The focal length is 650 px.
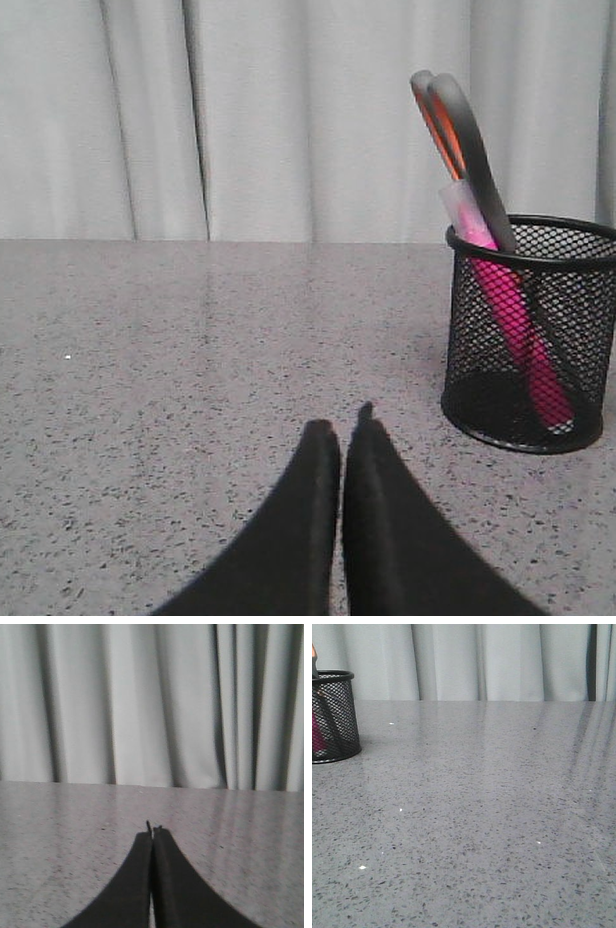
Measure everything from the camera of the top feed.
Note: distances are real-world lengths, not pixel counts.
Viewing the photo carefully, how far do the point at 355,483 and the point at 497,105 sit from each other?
24.12 inches

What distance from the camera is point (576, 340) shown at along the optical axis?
28.8 cm

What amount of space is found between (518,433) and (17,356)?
295 millimetres

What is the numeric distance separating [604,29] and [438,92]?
428 millimetres

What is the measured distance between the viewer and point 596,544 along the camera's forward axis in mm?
252

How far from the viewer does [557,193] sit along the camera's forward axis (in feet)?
2.13

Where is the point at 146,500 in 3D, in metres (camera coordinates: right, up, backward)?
(-0.066, -0.079, -0.280)

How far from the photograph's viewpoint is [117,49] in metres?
0.60

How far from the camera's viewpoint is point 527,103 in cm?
61.2

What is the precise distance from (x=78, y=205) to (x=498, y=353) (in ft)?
1.58

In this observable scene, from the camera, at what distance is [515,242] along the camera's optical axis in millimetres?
316

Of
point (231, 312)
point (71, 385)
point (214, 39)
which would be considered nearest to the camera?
point (71, 385)

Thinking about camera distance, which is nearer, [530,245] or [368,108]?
[530,245]

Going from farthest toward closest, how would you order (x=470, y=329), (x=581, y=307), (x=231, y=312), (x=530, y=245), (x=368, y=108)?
(x=368, y=108) → (x=231, y=312) → (x=530, y=245) → (x=470, y=329) → (x=581, y=307)

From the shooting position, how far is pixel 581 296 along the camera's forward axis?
278mm

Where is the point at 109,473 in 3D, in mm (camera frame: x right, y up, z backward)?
(-87, -72, -298)

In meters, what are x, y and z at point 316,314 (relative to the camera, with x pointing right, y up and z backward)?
(0.006, -0.004, -0.477)

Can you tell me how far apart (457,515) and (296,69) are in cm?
46.8

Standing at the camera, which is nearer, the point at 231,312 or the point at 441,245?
the point at 231,312

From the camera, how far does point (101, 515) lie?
0.891ft

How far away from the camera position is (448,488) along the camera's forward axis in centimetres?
28.4

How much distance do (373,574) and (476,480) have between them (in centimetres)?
23.1

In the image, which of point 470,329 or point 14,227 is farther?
point 14,227
